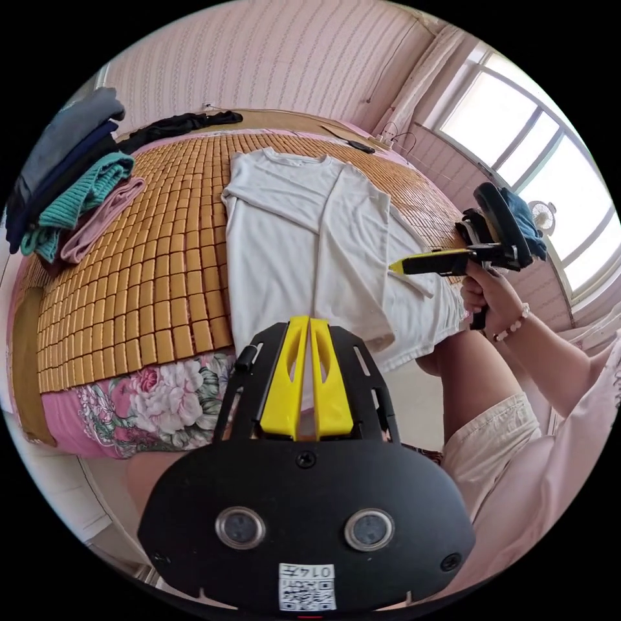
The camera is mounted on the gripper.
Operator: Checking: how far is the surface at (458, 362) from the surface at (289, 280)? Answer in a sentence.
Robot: The real-world distance between the surface at (458, 362) and the surface at (289, 280) is approximately 435 millimetres.
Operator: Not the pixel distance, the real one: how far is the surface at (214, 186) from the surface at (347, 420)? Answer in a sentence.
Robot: The actual distance between the surface at (214, 186) and the surface at (347, 420) is close to 481 millimetres.
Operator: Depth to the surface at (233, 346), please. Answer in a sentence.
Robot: The surface at (233, 346) has a depth from the camera of 211 millimetres.
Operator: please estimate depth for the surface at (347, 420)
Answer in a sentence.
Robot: The z-distance from the camera to the surface at (347, 420) is 62 millimetres.
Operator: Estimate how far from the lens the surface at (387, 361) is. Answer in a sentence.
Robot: The depth of the surface at (387, 361) is 278 millimetres.
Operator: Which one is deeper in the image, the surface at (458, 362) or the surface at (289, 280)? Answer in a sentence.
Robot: Looking at the surface at (289, 280) and the surface at (458, 362), the one further back is the surface at (458, 362).
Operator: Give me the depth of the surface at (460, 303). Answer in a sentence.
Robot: From where the picture was taken, the surface at (460, 303) is about 401 millimetres away.
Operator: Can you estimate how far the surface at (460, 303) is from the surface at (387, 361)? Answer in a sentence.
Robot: The actual distance between the surface at (387, 361) and the surface at (460, 303) is close to 327 millimetres.
